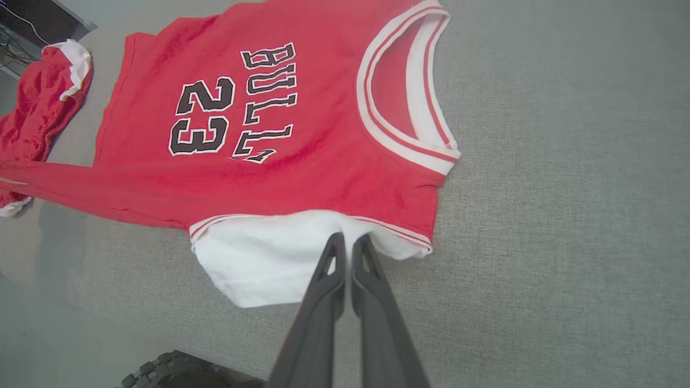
What depth would a depth sensor at the camera report for the spot at pixel [543, 212]?
Its depth is about 17.9 cm.
Guess how far the spot at pixel [437, 94] is from the lens.
I'd estimate 21.5 cm.
What distance is the spot at pixel [214, 88] from the camera at?
It's 28.4 cm away.
What's the distance from my viewpoint to the spot at pixel [399, 59]?
Looks like 23.2 cm.
The spot at pixel [100, 50] is how far from the camera?
It's 43.2 cm away.
The spot at pixel [444, 171] is how far from the camera?
Approximately 19.7 cm.
